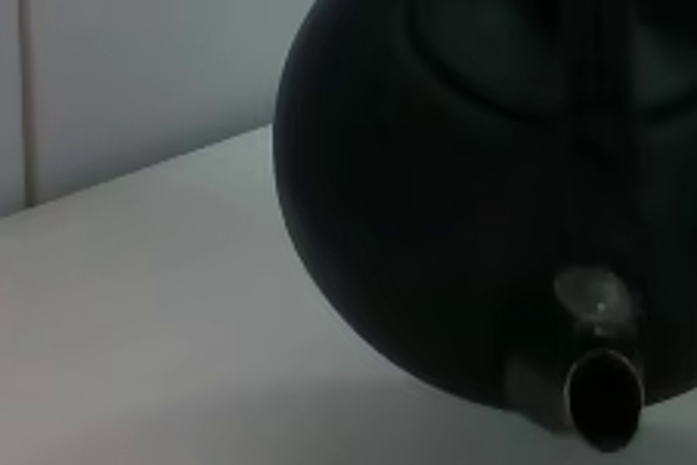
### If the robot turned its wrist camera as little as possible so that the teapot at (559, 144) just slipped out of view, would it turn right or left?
left

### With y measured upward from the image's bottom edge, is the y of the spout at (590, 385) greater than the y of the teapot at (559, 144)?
no

